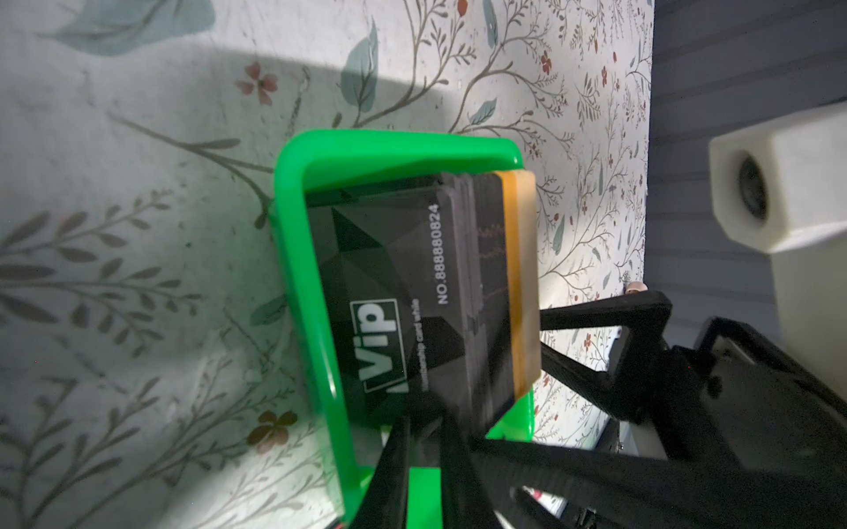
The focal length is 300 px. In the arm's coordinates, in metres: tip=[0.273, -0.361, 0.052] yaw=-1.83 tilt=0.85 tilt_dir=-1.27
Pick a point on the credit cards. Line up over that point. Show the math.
Credit cards: at (413, 283)
Spot straight below the gripper: (421, 437)
Gap right in the picture ~ -0.005 m
Gap up in the picture ~ 0.046 m
Picture right, in the arm's axes = (cos(yaw), sin(yaw)) = (cos(-1.83), sin(-1.83)) = (-0.256, -0.967)
Picture up, in the arm's axes = (-sin(yaw), cos(yaw)) = (0.967, -0.256)
Move = gap right * picture right + gap up * picture up = -0.005 * (-0.256, -0.967) + 0.046 * (0.967, -0.256) = (0.046, -0.007) m
Target = tip + move = (0.273, -0.361) + (0.046, -0.007) = (0.319, -0.368) m
Distance to move = sqrt(0.046**2 + (-0.007)**2) = 0.047 m
Already lined up (within 0.02 m)? 0.047 >= 0.02, so no
